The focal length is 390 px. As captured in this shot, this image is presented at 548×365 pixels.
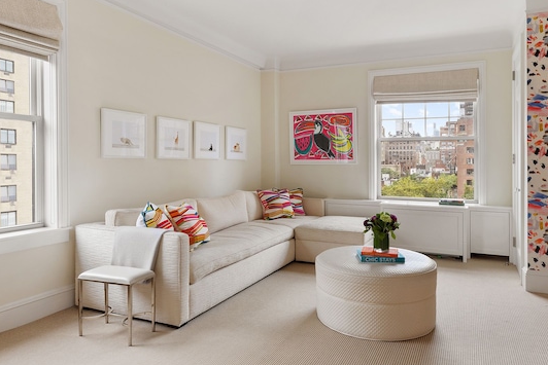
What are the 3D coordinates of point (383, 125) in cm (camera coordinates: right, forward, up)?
(153, 536, 79)

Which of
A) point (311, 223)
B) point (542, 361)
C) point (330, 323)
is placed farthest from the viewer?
point (311, 223)

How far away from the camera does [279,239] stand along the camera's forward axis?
4.23 metres

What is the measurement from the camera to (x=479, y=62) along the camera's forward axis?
4.69 m

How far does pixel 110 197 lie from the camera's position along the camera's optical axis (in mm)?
3578

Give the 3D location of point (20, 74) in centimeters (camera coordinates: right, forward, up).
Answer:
(-190, 300, 81)

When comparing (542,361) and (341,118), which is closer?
(542,361)

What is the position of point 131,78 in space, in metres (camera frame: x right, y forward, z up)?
(-1.35, 3.74, 0.99)

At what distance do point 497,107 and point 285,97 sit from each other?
9.38ft

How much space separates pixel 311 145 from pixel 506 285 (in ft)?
9.94

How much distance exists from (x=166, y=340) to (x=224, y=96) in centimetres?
323

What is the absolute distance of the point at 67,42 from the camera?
3.16m

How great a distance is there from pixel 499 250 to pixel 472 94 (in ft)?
6.35

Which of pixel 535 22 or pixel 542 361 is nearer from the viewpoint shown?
pixel 542 361

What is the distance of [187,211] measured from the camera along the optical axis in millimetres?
3446

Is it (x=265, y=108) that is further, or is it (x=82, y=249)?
(x=265, y=108)

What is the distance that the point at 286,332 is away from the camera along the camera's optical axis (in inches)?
108

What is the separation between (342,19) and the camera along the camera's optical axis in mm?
4127

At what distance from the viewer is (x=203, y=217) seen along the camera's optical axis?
4.06 metres

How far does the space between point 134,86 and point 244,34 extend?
1619 mm

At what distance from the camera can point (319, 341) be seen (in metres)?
2.59

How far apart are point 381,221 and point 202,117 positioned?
2.64 metres

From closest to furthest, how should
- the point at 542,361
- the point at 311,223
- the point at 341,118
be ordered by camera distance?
the point at 542,361
the point at 311,223
the point at 341,118
